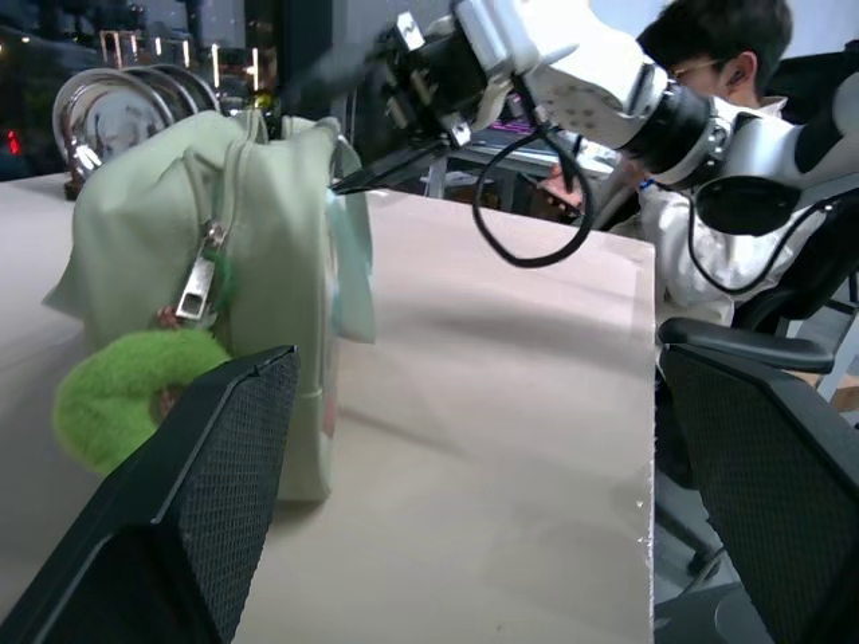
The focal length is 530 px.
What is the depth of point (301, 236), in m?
0.19
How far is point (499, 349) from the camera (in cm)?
40.4
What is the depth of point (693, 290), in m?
0.87
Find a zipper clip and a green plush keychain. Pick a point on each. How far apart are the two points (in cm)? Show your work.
Zipper clip: pixel (197, 285), depth ≈ 18.2 cm
Green plush keychain: pixel (102, 408), depth ≈ 14.2 cm
Difference across the image ≈ 3.8 cm
Depth difference = 18.2 - 14.2 = 4.0 cm
Distance = √(difference across the image² + depth difference²) = √(3.8² + 4.0²) = 5.5 cm
